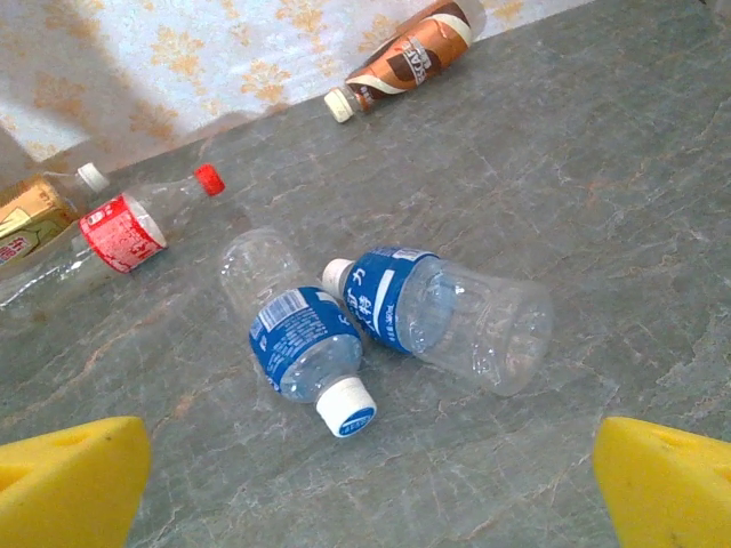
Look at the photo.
- Pick false or true: the red cap at pixel (207, 174) is to the left of the white cap at pixel (346, 405).
A: true B: false
- A: true
- Suppose the robot picks up the red cap at pixel (207, 174), then the white cap at pixel (346, 405). Which way does its hand move between the picks, right or left?
A: right B: left
- A: right
